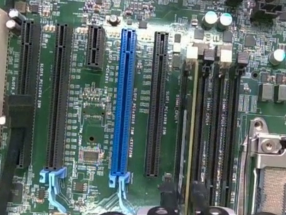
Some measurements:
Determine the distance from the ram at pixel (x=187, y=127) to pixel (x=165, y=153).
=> 22mm
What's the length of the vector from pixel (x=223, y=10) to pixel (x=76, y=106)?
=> 115mm
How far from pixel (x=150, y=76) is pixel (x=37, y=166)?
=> 92mm
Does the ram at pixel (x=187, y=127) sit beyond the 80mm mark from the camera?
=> yes
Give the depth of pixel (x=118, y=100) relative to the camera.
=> 172mm
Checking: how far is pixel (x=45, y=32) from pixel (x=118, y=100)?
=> 66mm
